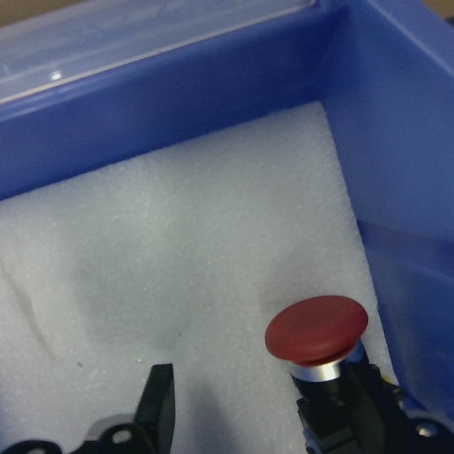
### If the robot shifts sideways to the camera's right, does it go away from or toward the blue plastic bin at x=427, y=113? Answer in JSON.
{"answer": "toward"}

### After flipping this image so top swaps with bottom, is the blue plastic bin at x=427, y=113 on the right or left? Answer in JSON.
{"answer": "right"}

